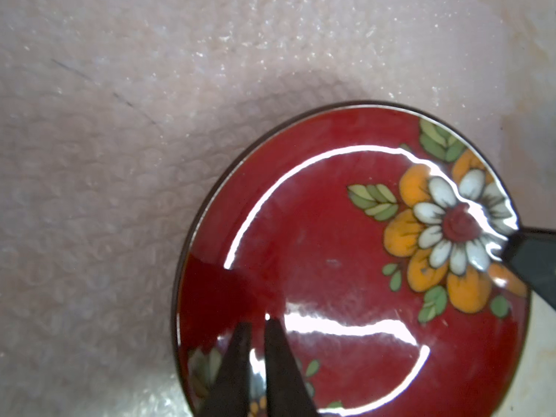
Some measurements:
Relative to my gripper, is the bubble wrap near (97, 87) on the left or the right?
That's left.
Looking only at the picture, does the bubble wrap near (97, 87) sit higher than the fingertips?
Yes.
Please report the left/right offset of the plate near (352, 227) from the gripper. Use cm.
It's 4.8 cm to the right.
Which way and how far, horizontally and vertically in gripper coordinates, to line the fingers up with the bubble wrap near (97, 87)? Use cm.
It's 6.3 cm to the left and 7.8 cm up in the gripper's frame.
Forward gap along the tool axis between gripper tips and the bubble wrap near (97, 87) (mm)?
About 46 mm along the axis.
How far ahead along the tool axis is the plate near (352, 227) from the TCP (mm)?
39 mm in the pointing direction.
